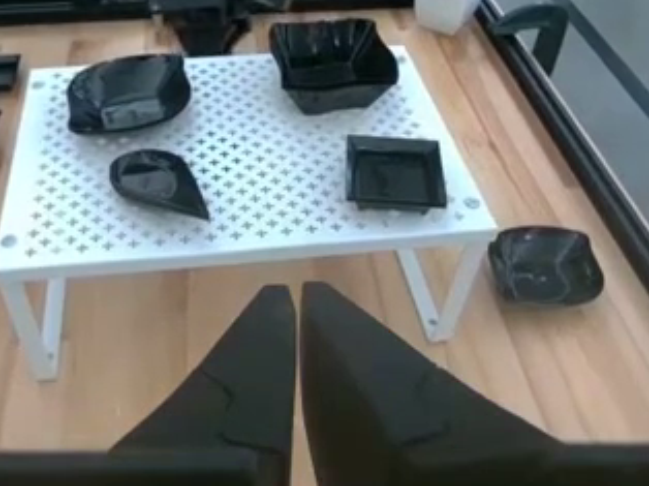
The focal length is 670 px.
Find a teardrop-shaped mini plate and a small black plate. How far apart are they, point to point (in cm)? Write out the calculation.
Teardrop-shaped mini plate: at (153, 183), depth ≈ 42.7 cm
Small black plate: at (393, 164), depth ≈ 44.5 cm
Offset in the image plane ≈ 15.8 cm
Depth offset = 44.5 − 42.7 = 1.8 cm
Straight-line distance = √(offset in the image plane² + depth offset²) = √(15.8² + 1.8²) = 15.9 cm
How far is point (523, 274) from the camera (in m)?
0.535
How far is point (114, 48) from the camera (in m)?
0.821
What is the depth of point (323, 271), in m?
0.572
